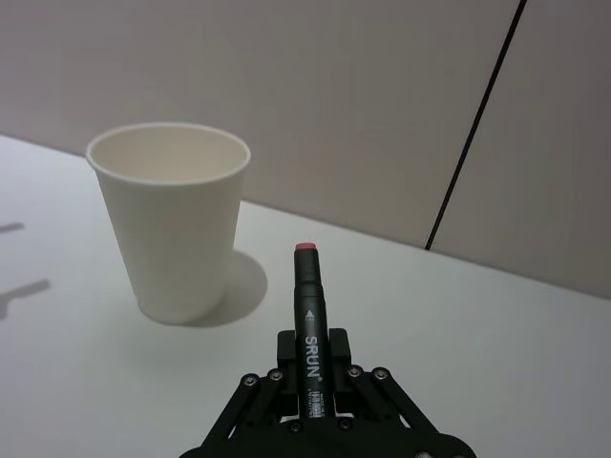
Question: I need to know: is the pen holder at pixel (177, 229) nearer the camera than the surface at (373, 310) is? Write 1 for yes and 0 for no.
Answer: 1

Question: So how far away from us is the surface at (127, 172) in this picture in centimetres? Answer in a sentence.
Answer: Along the camera's viewing axis, the surface at (127, 172) is 23.9 cm out.

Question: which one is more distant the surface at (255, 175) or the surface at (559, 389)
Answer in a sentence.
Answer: Looking at the surface at (255, 175) and the surface at (559, 389), the one further back is the surface at (255, 175).

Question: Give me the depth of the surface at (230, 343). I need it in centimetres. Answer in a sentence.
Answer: The distance between the lens and the surface at (230, 343) is 25.6 cm.

